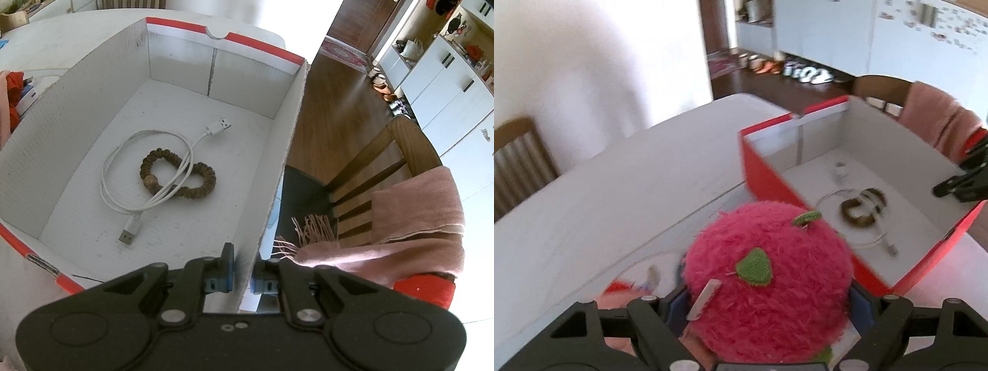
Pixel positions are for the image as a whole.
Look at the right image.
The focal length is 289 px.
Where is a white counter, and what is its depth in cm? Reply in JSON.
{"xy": [618, 195], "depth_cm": 46.1}
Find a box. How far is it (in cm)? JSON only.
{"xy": [772, 172], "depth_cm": 32.4}
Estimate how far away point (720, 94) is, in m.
2.234
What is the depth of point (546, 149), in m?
0.857
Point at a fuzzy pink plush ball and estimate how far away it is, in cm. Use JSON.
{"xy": [769, 284], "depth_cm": 11.2}
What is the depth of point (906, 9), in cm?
132.4
